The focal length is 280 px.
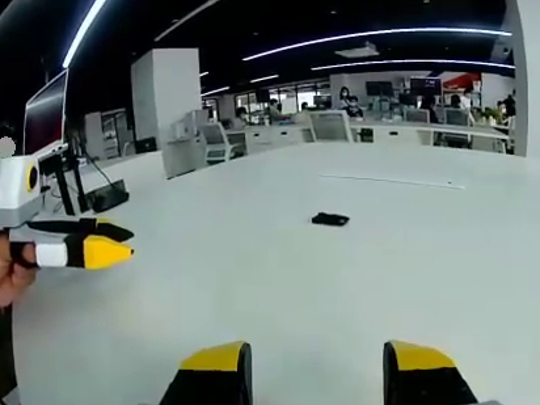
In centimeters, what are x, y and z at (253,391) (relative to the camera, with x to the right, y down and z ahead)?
(-1.3, 10.0, 12.4)

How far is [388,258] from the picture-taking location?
22.8cm

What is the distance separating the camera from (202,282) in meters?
0.238

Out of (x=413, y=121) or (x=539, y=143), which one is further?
(x=413, y=121)

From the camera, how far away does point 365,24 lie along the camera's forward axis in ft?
12.384

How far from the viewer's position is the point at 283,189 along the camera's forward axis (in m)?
0.489

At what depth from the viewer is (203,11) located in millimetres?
3420

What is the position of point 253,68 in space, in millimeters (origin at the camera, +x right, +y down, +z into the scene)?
(-447, -2850, 5442)

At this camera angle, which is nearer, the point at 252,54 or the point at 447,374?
the point at 447,374

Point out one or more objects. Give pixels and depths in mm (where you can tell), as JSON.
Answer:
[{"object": "monitor", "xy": [49, 113]}, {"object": "buckle", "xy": [328, 218], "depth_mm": 324}]

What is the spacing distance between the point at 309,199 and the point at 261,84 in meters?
5.688

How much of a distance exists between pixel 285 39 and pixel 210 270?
5596 mm

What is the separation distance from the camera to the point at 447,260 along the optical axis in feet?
0.674

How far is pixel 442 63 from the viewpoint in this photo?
168.08 inches

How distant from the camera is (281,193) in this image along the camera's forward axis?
18.50 inches

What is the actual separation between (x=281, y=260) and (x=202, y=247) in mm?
103

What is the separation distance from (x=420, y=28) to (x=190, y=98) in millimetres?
4239

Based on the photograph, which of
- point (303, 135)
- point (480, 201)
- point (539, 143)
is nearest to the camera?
point (480, 201)
